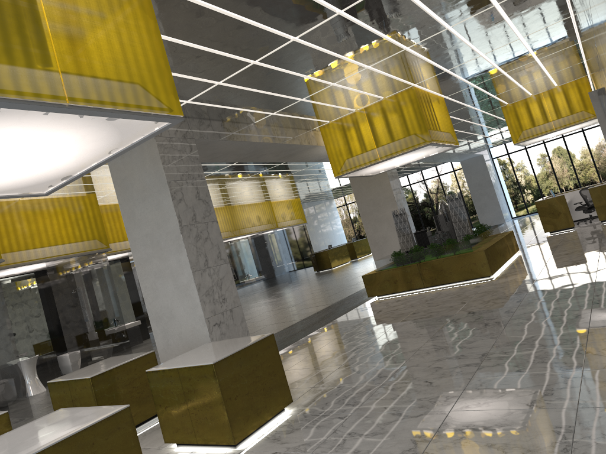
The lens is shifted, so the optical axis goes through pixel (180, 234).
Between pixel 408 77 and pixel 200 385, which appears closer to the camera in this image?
pixel 200 385

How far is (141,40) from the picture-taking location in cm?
589

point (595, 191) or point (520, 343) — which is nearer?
point (520, 343)

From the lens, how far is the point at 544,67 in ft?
56.0

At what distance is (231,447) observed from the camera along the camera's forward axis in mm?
6550

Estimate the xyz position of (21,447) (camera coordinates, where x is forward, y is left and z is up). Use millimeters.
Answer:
(4747, 1499, -2005)

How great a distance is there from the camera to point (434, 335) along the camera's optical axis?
9.59 m

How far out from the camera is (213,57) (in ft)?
29.2

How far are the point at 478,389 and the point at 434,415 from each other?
896 mm

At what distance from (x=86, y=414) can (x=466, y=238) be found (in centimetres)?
1463

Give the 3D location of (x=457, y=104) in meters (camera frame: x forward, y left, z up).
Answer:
(19.02, -10.45, 4.91)

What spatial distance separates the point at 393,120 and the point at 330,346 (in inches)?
304

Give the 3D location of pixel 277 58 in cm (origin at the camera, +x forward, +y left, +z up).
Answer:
(974, -188, 341)

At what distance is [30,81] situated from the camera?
4.55 m

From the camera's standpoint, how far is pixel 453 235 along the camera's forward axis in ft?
59.1

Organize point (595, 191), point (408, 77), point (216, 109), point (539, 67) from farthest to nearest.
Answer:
point (595, 191) > point (539, 67) > point (408, 77) > point (216, 109)

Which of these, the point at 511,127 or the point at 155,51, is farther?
the point at 511,127

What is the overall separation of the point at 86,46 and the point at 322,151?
14.3m

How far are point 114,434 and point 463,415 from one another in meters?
3.85

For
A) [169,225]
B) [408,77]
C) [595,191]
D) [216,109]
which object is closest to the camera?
[169,225]

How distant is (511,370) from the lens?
6634 mm

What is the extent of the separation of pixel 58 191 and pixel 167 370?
9.98 m

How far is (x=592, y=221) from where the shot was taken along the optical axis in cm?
2222
